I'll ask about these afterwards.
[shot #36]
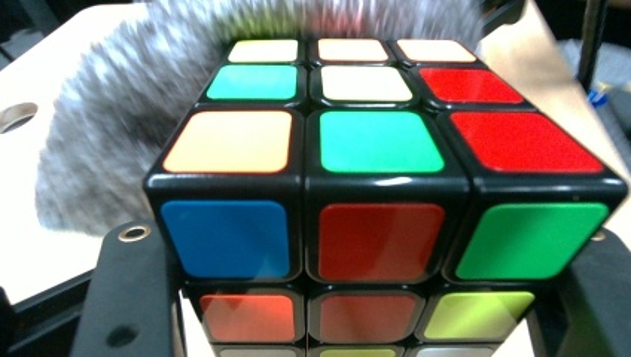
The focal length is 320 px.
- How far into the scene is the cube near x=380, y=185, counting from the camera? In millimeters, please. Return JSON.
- {"result_mm": 53}
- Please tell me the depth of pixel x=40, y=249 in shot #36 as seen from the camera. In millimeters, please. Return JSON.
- {"result_mm": 215}
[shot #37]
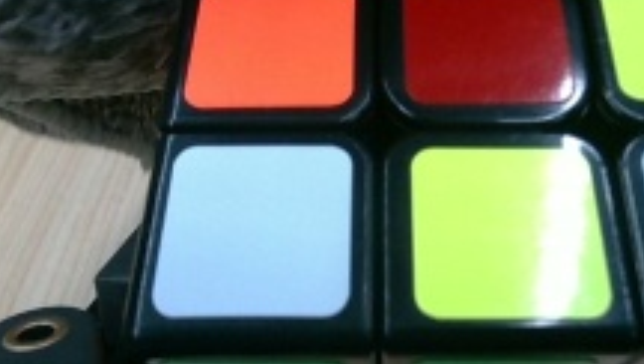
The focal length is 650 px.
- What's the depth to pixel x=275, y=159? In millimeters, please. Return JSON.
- {"result_mm": 69}
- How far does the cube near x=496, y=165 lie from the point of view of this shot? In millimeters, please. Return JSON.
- {"result_mm": 65}
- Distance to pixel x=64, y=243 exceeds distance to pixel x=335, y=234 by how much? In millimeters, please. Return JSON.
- {"result_mm": 151}
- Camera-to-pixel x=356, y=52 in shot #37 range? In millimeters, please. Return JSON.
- {"result_mm": 73}
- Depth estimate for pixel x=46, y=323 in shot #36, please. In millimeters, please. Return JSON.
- {"result_mm": 65}
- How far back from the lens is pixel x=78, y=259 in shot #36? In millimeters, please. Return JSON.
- {"result_mm": 207}
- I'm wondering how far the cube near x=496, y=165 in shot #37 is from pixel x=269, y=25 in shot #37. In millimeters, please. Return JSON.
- {"result_mm": 30}
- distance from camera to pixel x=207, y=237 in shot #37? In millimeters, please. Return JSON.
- {"result_mm": 65}
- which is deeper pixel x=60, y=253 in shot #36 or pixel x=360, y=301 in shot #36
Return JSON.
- {"result": "pixel x=60, y=253 in shot #36"}
